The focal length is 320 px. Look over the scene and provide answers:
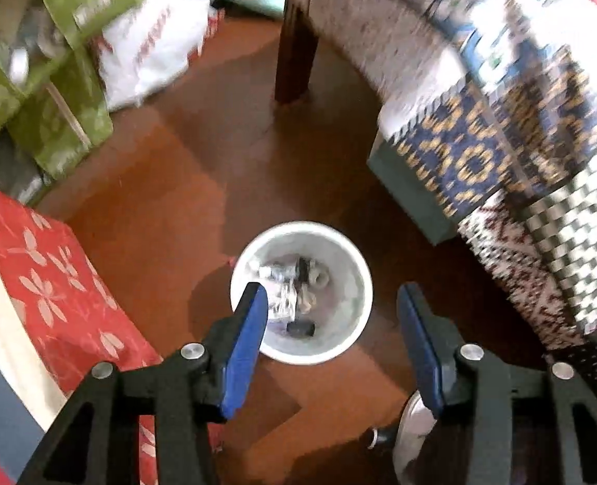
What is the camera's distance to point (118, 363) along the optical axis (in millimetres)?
382

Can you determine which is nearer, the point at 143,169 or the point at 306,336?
the point at 306,336

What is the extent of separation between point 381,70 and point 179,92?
532 millimetres

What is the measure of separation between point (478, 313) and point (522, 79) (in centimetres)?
55.8

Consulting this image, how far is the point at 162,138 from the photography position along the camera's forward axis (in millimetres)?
630

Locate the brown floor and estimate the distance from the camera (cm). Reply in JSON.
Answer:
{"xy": [187, 166], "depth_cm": 62.5}

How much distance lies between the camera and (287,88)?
60.8 centimetres

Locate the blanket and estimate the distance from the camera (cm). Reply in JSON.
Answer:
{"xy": [515, 145], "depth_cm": 26.5}

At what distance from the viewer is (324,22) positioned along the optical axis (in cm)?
33.6

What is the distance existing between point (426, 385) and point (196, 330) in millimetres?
561

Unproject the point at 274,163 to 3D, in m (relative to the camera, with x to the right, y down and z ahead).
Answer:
(-0.050, -0.162, 0.647)

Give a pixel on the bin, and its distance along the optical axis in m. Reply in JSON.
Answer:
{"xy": [300, 291], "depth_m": 0.573}

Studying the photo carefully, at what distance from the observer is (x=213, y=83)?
666 mm

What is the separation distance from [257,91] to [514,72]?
57.7cm

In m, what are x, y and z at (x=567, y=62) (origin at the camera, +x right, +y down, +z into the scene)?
(0.276, -0.181, 0.201)

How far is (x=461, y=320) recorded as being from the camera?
62.6 cm

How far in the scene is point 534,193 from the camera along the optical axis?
0.264 metres

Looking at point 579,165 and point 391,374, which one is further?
point 391,374

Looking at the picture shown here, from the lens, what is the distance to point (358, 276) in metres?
0.435
